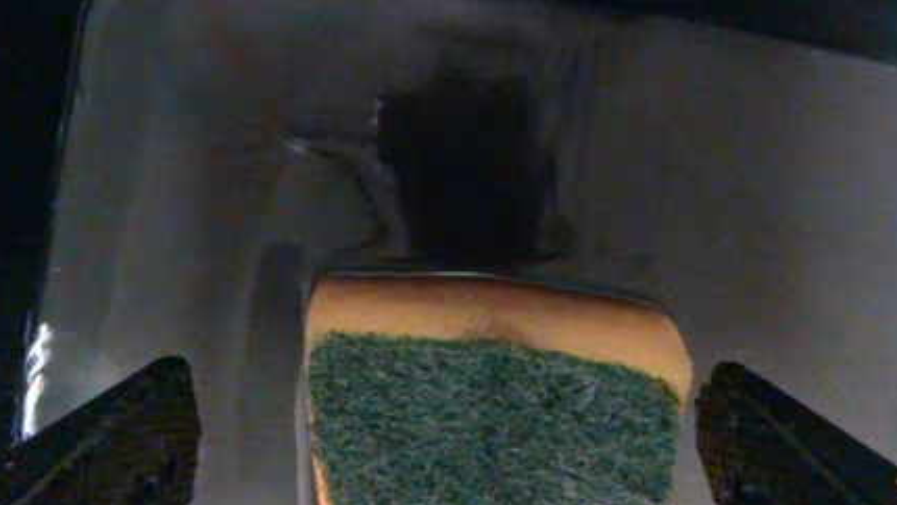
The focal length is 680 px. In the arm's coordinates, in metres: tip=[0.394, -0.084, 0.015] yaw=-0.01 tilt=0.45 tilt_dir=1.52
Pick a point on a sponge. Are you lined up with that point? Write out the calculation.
Sponge: pixel (497, 387)
Where the gripper would land: (446, 396)
Error right in the image ≈ 0.007 m
Error up in the image ≈ 0.002 m
Image right, in the arm's axes = (cos(yaw), sin(yaw)) = (cos(-0.01), sin(-0.01)) = (1.000, -0.010)
Image up, in the arm's axes = (-sin(yaw), cos(yaw)) = (0.010, 1.000)
Move = error right * image right + error up * image up = 0.007 * (1.000, -0.010) + 0.002 * (0.010, 1.000) = (0.007, 0.002) m
New position = tip + move = (0.394, -0.084) + (0.007, 0.002) = (0.401, -0.082) m
Length of the move = sqrt(0.007^2 + 0.002^2) = 0.007 m
Lined up (within 0.02 m)? 0.007 < 0.02, so yes
